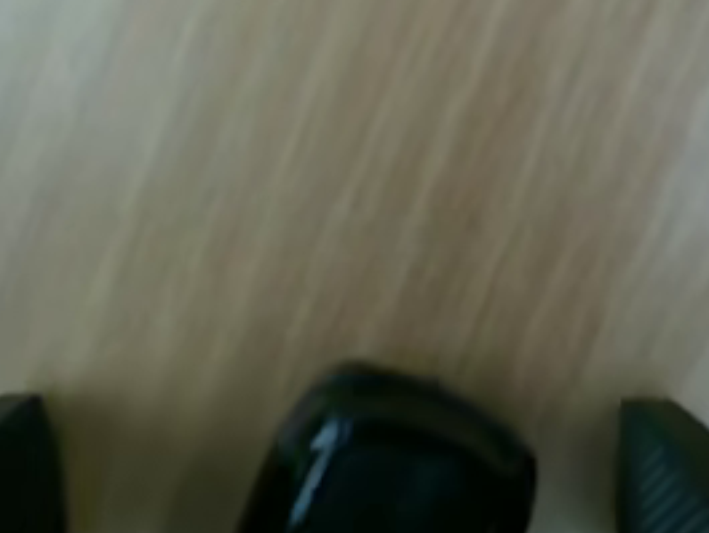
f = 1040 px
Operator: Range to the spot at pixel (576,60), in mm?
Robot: Approximately 112 mm.
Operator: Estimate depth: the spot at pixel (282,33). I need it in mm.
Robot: Depth: 114 mm.
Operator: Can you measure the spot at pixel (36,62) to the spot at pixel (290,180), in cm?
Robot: It's about 3.1 cm.
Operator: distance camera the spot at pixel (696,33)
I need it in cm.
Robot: The camera is 11.0 cm from the spot at pixel (696,33).
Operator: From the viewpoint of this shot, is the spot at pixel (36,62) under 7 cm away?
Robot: No
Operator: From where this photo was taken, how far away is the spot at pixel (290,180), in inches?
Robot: Close to 4.7 in.
